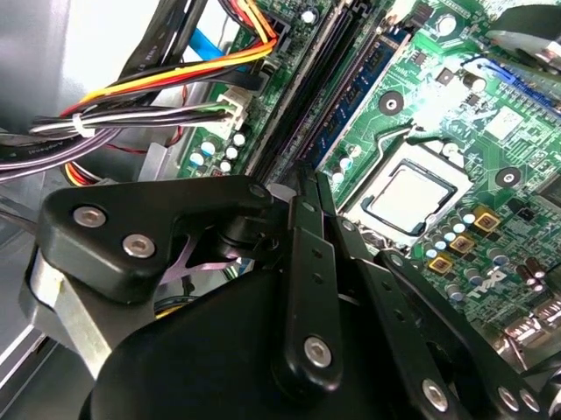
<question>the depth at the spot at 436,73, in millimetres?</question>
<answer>159 millimetres.</answer>
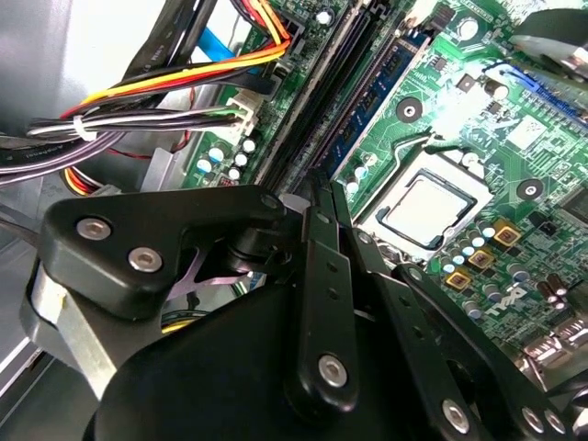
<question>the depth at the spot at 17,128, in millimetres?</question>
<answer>219 millimetres.</answer>
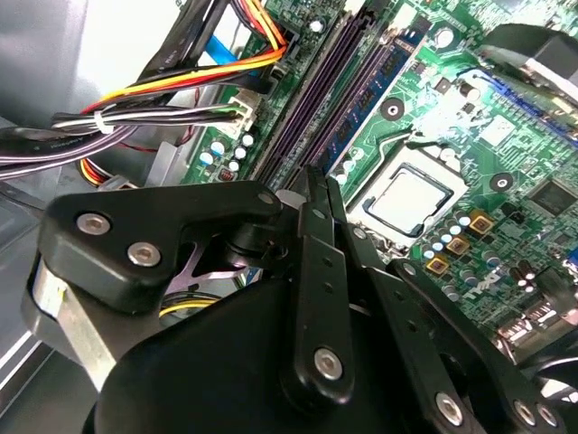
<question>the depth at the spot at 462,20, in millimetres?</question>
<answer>160 millimetres.</answer>
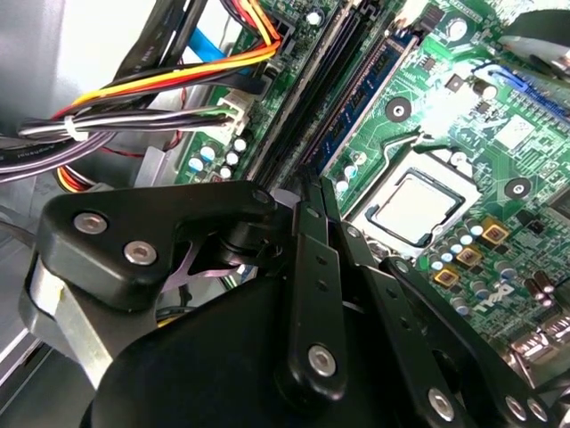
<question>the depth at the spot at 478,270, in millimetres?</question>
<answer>206 millimetres.</answer>
